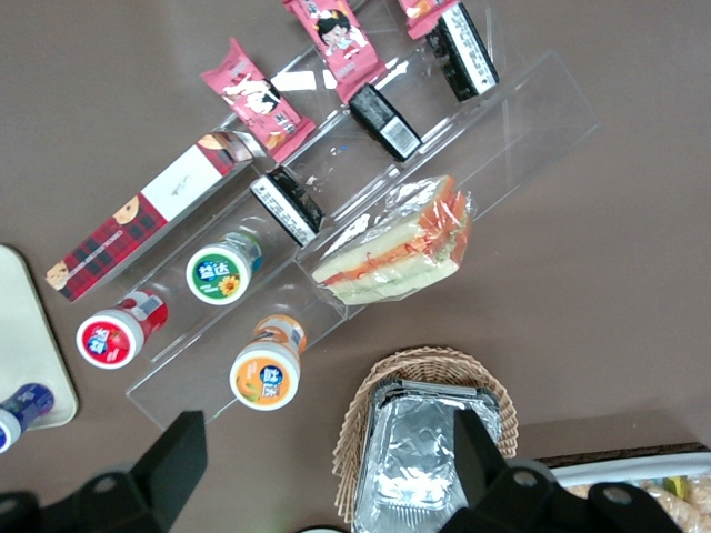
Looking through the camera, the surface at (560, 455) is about 63cm away.
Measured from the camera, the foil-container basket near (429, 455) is 57cm away.
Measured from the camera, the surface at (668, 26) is 49cm away.
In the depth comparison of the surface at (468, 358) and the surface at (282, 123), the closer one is the surface at (282, 123).
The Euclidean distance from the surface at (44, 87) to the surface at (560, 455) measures 84cm.
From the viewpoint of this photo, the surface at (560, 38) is 49cm away.
